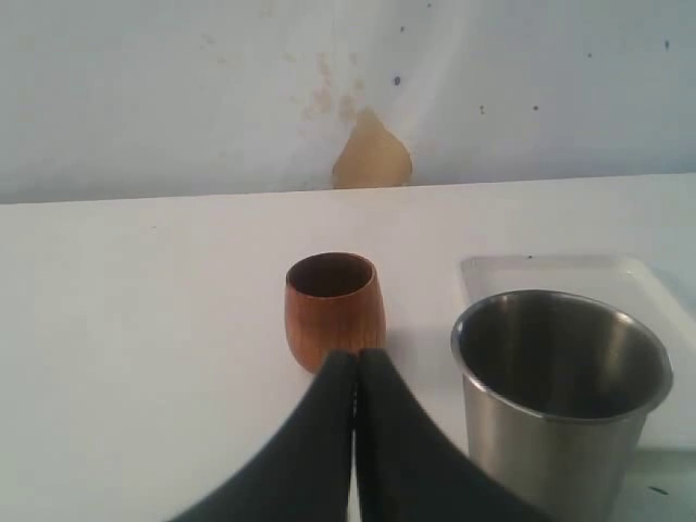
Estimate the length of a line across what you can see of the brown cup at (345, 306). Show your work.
Physical size ≈ 7.0 cm
Opposite edges: (285, 320), (381, 299)
Apparent size = √((381 - 285)² + (320 - 299)²) = 98 px
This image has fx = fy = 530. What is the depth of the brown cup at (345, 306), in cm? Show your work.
Distance = focal length · physical size / apparent size = 530 · 7.0 / 98 = 37.9 cm
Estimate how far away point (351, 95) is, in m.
0.66
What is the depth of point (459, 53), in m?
0.64
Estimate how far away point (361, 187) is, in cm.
73.6
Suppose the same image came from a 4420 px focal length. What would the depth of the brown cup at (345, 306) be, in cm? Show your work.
Distance = focal length · physical size / apparent size = 4420 · 7.0 / 98 = 315.7 cm
